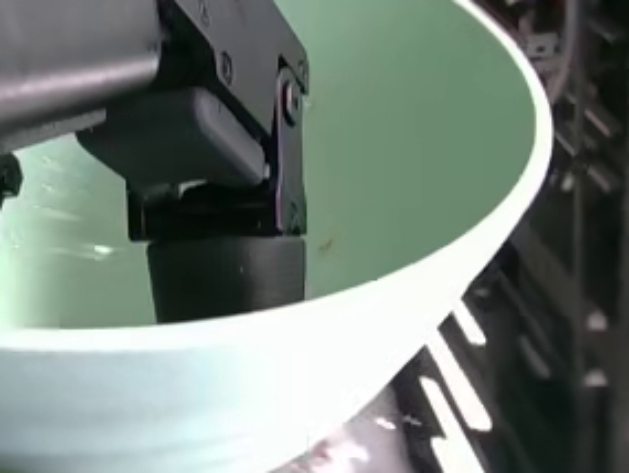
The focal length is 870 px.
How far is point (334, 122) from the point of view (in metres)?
0.227

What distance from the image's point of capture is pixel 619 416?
5.271m

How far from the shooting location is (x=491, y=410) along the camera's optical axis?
5899mm

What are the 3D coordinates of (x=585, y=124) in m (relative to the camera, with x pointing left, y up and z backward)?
(-1.410, 0.576, -4.884)

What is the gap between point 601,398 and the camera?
5.421 m

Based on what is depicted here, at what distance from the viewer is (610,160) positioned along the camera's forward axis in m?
4.764

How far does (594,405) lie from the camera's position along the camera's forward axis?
5.485m

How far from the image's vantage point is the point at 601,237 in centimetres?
500.9

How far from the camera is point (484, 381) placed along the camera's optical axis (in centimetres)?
593.9

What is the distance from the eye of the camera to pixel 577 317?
5.433 meters

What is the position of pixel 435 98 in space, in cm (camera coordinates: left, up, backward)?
(-2.7, 3.2, -21.0)

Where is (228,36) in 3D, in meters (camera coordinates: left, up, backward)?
(0.012, 0.026, -0.117)
